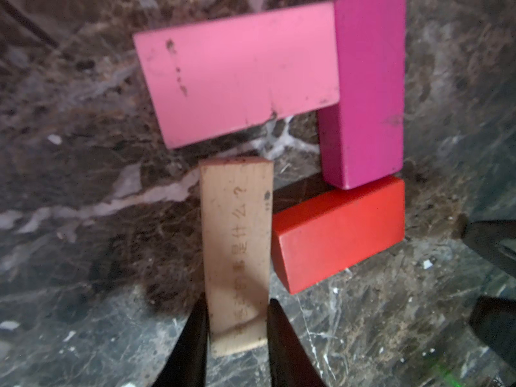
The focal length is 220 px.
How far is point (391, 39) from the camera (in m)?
0.075
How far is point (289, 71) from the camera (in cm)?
6.8
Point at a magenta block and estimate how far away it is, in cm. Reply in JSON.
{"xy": [368, 90], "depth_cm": 7.7}
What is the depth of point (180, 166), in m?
0.081
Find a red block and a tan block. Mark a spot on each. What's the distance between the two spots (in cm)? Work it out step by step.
Red block: at (337, 233), depth ~ 9.0 cm
Tan block: at (237, 227), depth ~ 7.6 cm
Gap across the image ~ 4.2 cm
Depth gap = 9.0 - 7.6 = 1.4 cm
Distance = sqrt(gap across the image**2 + depth gap**2) = sqrt(4.2**2 + 1.4**2) = 4.4 cm
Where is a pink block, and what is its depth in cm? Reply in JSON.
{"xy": [234, 73], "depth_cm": 6.4}
